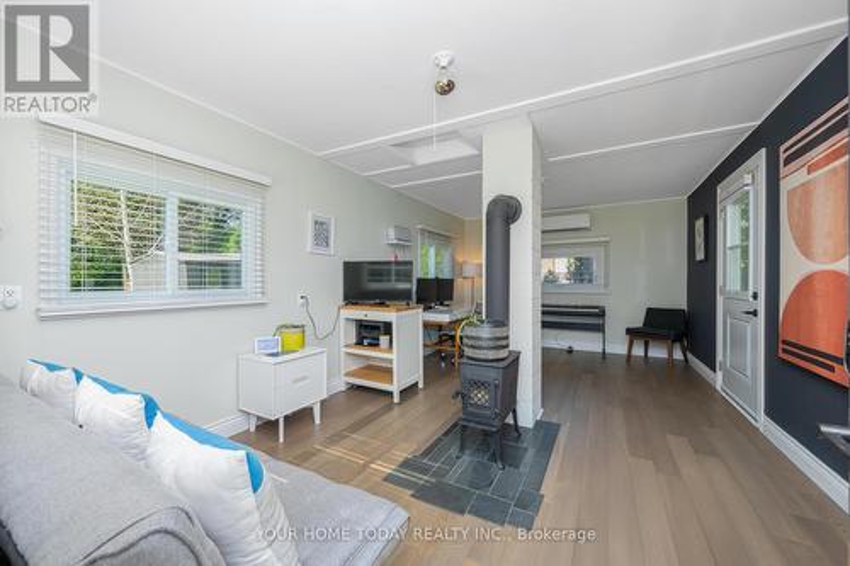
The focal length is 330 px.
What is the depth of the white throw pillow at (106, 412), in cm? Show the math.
Edge pixels: (74, 404), (148, 431)
Actual size ≈ 22.4 cm
Apparent size = √((148 - 74)² + (431 - 404)²) = 79 px
Distance from the camera = focal length · actual size / apparent size = 330 · 22.4 / 79 = 93.6 cm
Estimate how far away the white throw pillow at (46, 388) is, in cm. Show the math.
Edge pixels: (21, 380), (75, 393)
Actual size ≈ 20.3 cm
Apparent size = √((75 - 21)² + (393 - 380)²) = 56 px
Distance from the camera = focal length · actual size / apparent size = 330 · 20.3 / 56 = 119.6 cm
